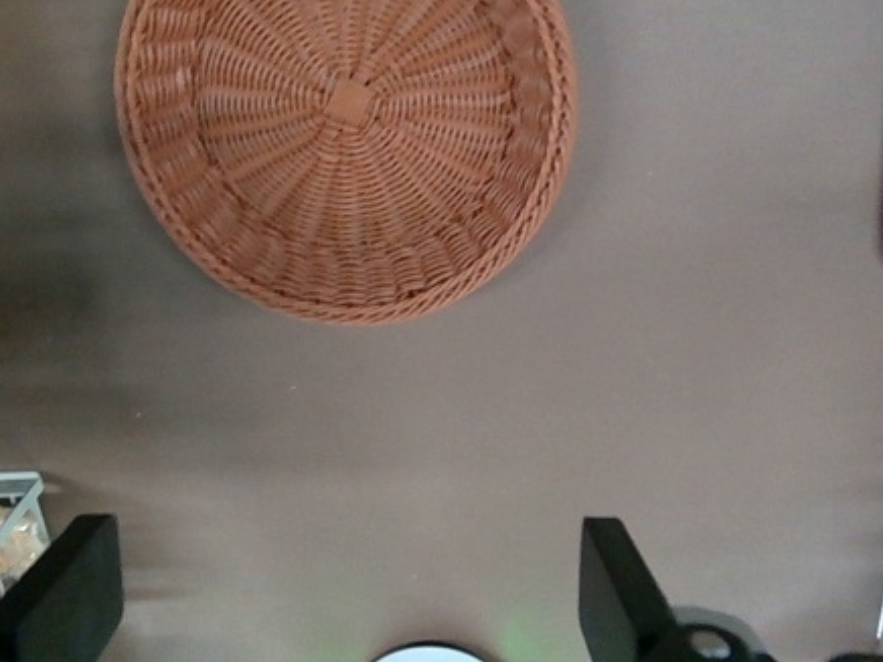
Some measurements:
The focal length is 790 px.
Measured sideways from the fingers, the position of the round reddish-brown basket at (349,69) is 2.9 cm left.
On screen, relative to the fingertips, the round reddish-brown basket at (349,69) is higher.
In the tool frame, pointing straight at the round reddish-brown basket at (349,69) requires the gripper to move up.
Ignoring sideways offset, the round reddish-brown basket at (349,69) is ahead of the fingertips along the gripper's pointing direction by 38.5 cm.
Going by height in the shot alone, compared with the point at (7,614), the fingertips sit higher.
